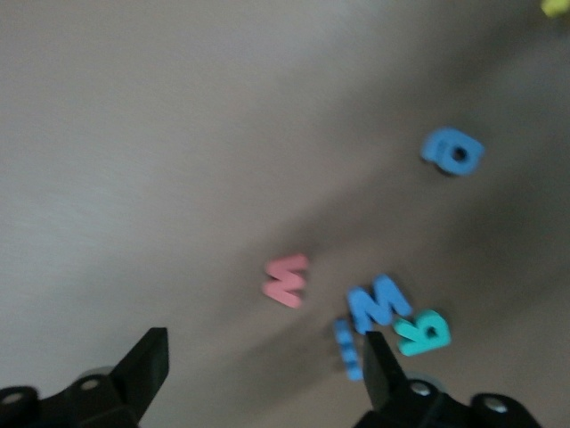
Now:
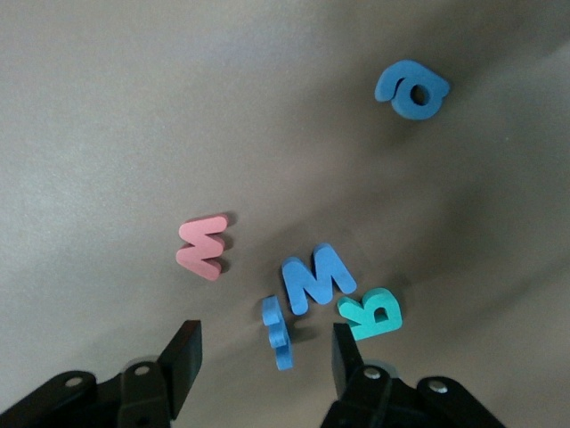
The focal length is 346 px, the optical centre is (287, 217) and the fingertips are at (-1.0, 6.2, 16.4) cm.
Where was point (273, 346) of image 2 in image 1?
[344, 360]
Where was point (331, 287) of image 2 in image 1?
[389, 311]
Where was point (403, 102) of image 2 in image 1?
[446, 160]
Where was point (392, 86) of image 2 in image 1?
[435, 147]
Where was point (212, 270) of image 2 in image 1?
[292, 299]
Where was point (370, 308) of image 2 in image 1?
[422, 327]
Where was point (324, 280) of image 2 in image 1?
[383, 305]
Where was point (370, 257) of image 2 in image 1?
[420, 285]
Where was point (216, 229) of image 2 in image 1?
[297, 266]
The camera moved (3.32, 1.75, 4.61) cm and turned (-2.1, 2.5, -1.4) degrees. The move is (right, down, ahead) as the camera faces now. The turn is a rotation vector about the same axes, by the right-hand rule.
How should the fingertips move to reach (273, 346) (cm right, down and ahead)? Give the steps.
Match in image 1: (344, 360)
Lens distortion: small
Without the rotation = (344, 360) rotated by (2.1, -2.5, 1.4) degrees = (325, 346)
Parallax in x = 325 - 273 = 52 px
Pixels from centre = 325 - 287 = 38 px
Depth = (focal length * move right - pixels from centre * move ahead) / parallax = (346 * 3.32 - 38 * 4.61) / 52 = (1148.72 - 175.18) / 52 = 973.54 / 52 = 18.7 cm
Right of the camera = (x - centre x) * depth / focal length = (273 - 287) * 18.7 / 346 = -0.8 cm
Down from the camera = (y - centre y) * depth / focal length = (346 - 217) * 18.7 / 346 = 7.0 cm
Offset = (right, down, depth) - fingertips = (-0.8, 7.0, 18.7) - (-1.0, 6.2, 16.4) = (0.2, 0.8, 2.3) cm
Between the fingers? no
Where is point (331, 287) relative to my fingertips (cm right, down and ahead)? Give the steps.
Match in image 1: (389, 311)
Lens distortion: small
Without the rotation = (389, 311) rotated by (2.1, -2.5, 1.4) degrees = (370, 299)
Parallax in x = 370 - 331 = 39 px
Pixels from centre = 370 - 287 = 83 px
Depth = (focal length * move right - pixels from centre * move ahead) / parallax = (346 * 3.32 - 83 * 4.61) / 39 = (1148.72 - 382.63) / 39 = 766.09 / 39 = 19.6 cm
Right of the camera = (x - centre x) * depth / focal length = (331 - 287) * 19.6 / 346 = 2.5 cm
Down from the camera = (y - centre y) * depth / focal length = (287 - 217) * 19.6 / 346 = 4.0 cm
Offset = (right, down, depth) - fingertips = (2.5, 4.0, 19.6) - (-1.0, 6.2, 16.4) = (3.5, -2.2, 3.2) cm
Between the fingers? no
